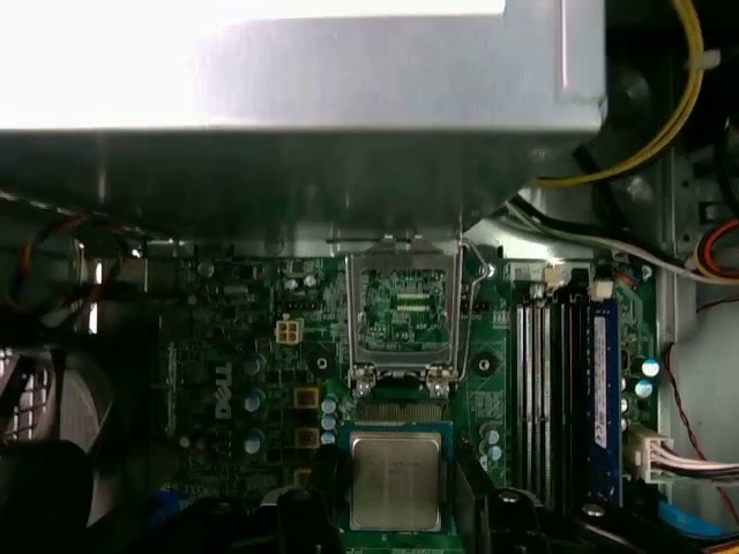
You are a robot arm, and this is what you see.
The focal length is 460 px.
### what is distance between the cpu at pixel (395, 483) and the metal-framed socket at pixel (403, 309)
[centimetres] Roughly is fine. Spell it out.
Eight centimetres.

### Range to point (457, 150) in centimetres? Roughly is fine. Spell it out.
Eight centimetres.

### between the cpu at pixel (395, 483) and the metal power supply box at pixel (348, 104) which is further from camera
The cpu.

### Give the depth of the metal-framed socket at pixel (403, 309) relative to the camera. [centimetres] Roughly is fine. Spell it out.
Twenty-one centimetres.

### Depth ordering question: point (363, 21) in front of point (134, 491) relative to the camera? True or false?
True.

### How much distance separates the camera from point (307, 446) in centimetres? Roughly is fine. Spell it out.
Twenty-one centimetres.

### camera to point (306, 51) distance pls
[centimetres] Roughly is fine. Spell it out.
Seven centimetres.

